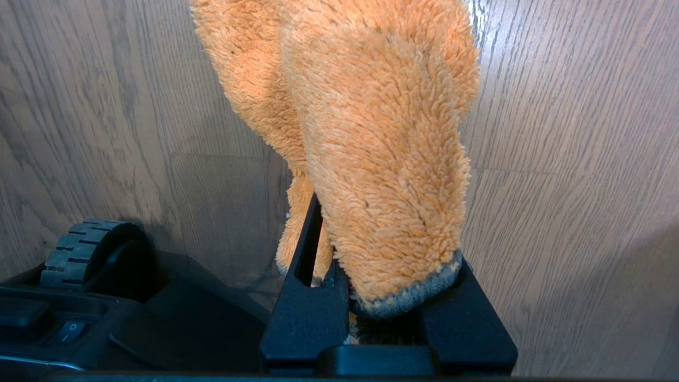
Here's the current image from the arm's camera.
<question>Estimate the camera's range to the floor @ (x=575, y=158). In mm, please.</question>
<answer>391 millimeters</answer>
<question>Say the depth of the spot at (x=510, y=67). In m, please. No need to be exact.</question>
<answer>0.37 meters</answer>
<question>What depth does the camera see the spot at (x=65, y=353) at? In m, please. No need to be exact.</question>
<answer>0.28 meters</answer>
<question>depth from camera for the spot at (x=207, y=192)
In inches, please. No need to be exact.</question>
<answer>18 inches</answer>
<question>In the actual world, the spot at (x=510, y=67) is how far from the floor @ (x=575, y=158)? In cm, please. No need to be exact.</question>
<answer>13 centimeters</answer>
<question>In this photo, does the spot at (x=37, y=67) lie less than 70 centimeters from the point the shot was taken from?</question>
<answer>Yep</answer>
